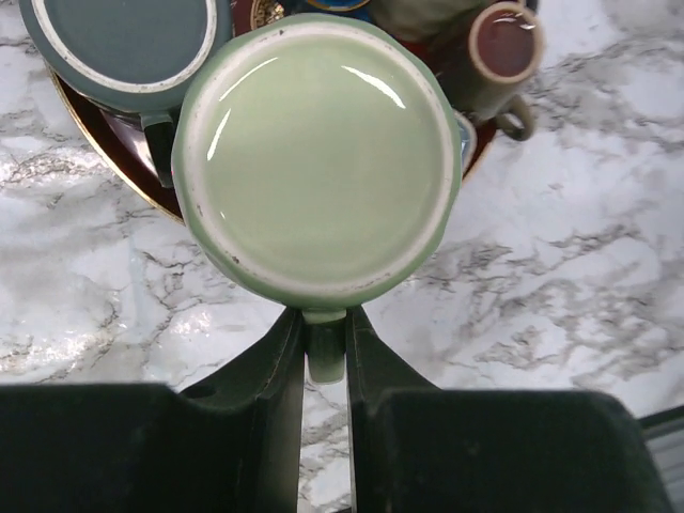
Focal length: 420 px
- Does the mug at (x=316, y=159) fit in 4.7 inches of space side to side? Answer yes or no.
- Yes.
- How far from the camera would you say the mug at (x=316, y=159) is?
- Its depth is about 4.2 inches.
